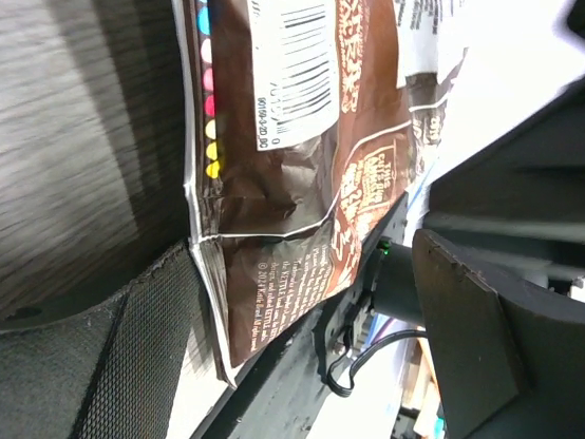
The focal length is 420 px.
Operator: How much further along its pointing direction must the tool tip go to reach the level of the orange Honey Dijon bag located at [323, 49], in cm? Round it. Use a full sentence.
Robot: The approach depth from the fingertips to the orange Honey Dijon bag located at [323, 49] is about 2 centimetres.
